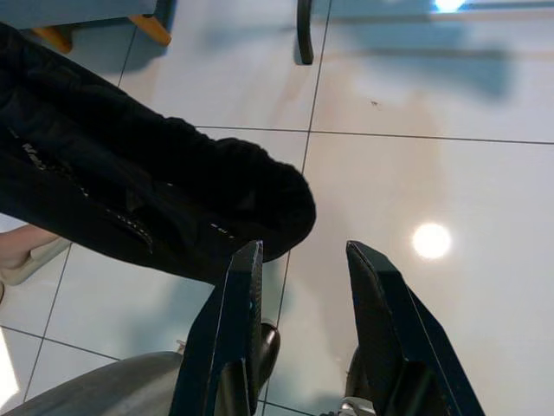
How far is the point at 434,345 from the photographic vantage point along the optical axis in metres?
0.072

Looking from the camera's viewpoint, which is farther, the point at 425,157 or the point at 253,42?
the point at 253,42

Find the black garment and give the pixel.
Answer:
[129,199]

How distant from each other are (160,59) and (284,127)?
44.3 cm

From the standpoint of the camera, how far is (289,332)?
712mm

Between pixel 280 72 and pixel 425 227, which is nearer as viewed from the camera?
pixel 425 227

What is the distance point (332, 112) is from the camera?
2.701 ft

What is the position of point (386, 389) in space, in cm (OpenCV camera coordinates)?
(2.5, 4.1, 7.8)

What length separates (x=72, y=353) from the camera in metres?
0.850

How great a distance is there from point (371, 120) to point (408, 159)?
0.123 metres

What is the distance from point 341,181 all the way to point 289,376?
1.372 feet

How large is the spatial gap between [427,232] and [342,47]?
49.0cm

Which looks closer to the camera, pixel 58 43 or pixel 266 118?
pixel 266 118

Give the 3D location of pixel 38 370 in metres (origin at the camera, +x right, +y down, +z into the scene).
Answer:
(-0.585, 0.408, 0.862)

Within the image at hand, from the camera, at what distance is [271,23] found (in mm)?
926

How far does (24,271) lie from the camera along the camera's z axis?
0.914 metres

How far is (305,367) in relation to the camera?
2.258 ft

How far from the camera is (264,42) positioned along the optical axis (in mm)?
917
